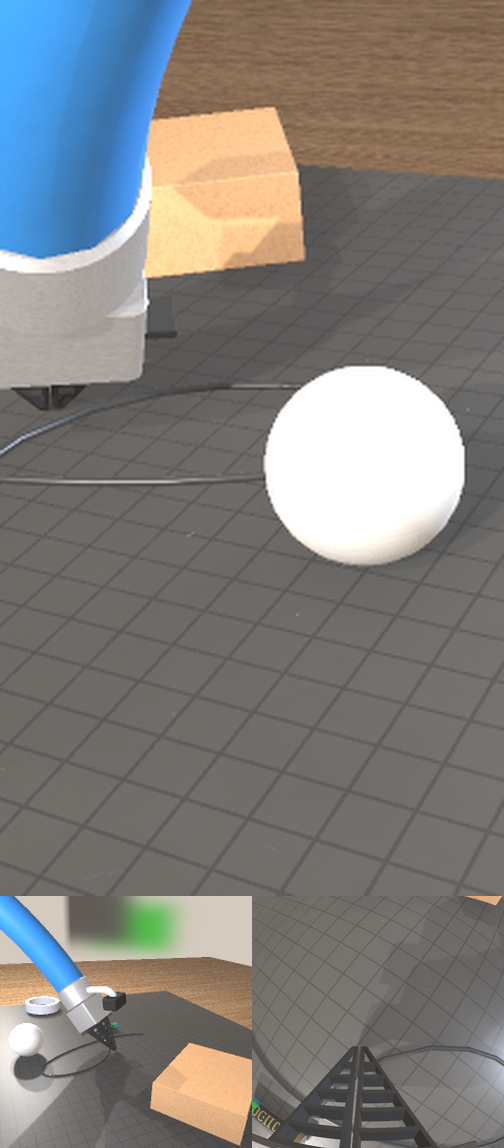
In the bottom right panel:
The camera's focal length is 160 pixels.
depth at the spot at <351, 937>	11.5 cm
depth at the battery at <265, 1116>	9.3 cm
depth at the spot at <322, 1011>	11.2 cm
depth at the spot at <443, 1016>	10.4 cm
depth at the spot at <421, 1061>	10.3 cm
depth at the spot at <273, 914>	12.8 cm
